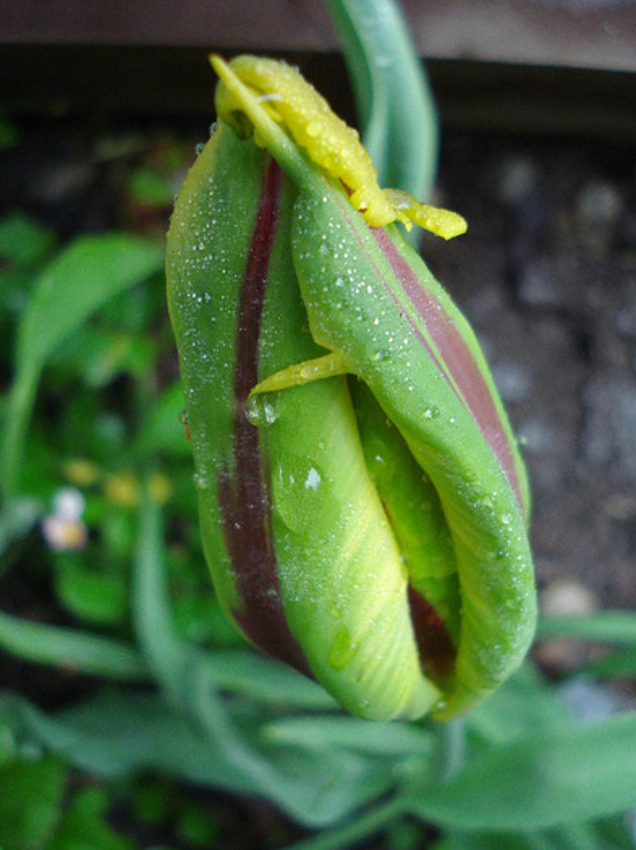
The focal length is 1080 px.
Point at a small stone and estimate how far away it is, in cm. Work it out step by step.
Pixel: (567, 599)
Edges: (541, 599), (594, 598)
Span in pixels = √((594 - 541)² + (599 - 598)²) = 53 px
Real span ≈ 1.3 cm
Distance from the camera = focal length × real span / span in pixels = 1080 × 1.3 / 53 = 26.5 cm
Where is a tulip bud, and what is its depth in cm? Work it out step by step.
Pixel: (342, 416)
Edges: (240, 57), (439, 718)
Span in pixels = √((439 - 240)² + (718 - 57)²) = 690 px
Real span ≈ 6.4 cm
Distance from the camera = focal length × real span / span in pixels = 1080 × 6.4 / 690 = 10.0 cm
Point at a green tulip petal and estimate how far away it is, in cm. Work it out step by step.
Pixel: (280, 465)
Edges: (203, 154), (363, 713)
Span in pixels = √((363 - 203)² + (713 - 154)²) = 581 px
Real span ≈ 5.7 cm
Distance from the camera = focal length × real span / span in pixels = 1080 × 5.7 / 581 = 10.6 cm
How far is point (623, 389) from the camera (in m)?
0.262
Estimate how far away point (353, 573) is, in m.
0.109
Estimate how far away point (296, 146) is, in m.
0.088
